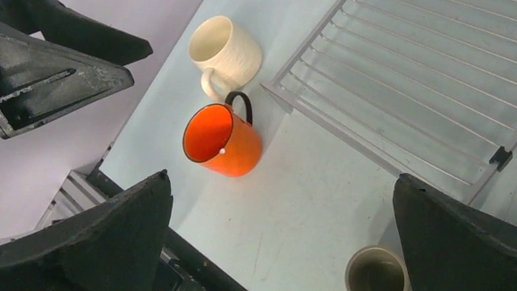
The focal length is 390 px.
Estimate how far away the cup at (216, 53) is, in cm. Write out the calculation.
Physical size ≈ 12.4 cm
Endpoints: (194, 31), (246, 83)
Size in pixels = √((246 - 194)² + (83 - 31)²) = 74 px
Distance = focal length × physical size / size in pixels = 390 × 12.4 / 74 = 65.4 cm
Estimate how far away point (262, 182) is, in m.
0.57
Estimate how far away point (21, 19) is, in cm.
30.4
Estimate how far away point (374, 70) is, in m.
0.55
